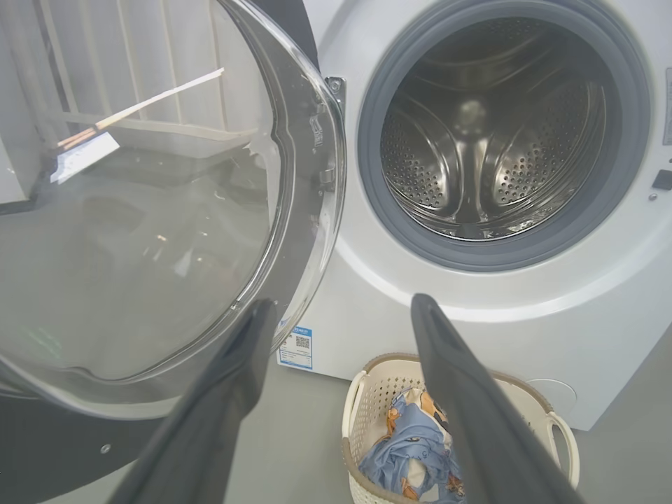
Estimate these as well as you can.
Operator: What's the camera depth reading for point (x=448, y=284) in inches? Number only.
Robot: 20.2
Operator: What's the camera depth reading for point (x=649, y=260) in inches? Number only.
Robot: 15.8
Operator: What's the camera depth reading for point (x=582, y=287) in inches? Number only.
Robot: 17.8
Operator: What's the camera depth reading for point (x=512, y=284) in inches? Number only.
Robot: 19.1
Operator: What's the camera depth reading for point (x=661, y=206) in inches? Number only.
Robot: 15.0
